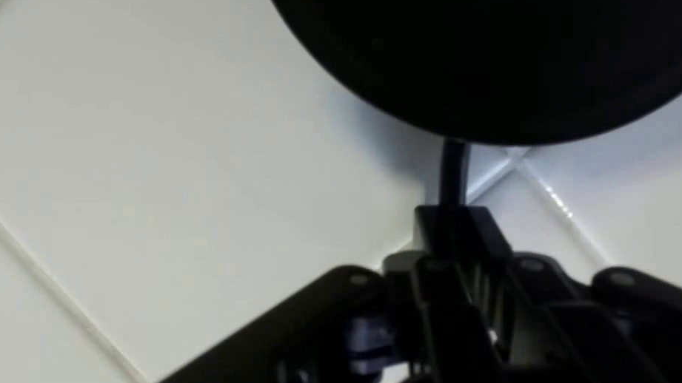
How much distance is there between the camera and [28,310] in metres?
0.20

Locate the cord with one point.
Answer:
[453, 171]

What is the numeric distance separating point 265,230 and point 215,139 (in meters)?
0.04

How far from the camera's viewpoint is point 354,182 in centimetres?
18.6

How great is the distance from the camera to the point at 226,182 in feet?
0.62

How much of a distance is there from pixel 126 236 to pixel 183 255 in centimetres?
2.1

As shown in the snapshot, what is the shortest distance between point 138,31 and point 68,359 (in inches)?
4.75

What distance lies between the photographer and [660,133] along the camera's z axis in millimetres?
177

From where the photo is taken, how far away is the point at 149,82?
0.614 ft

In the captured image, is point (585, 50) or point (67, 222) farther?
point (67, 222)

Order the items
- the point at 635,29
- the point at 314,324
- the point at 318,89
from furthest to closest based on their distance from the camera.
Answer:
the point at 318,89, the point at 635,29, the point at 314,324

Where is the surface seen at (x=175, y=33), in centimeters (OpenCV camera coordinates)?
(-5.6, -5.4, 18.5)

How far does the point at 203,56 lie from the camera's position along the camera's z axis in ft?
0.61

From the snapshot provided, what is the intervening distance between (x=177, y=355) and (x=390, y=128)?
11.1 centimetres

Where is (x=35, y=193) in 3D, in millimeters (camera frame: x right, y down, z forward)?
(-108, 1, 194)

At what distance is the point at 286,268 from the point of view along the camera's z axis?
0.625 feet

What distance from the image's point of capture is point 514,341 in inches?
4.88

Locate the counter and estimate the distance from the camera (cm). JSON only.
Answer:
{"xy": [133, 180], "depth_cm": 19.1}

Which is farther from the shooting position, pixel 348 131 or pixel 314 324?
pixel 348 131
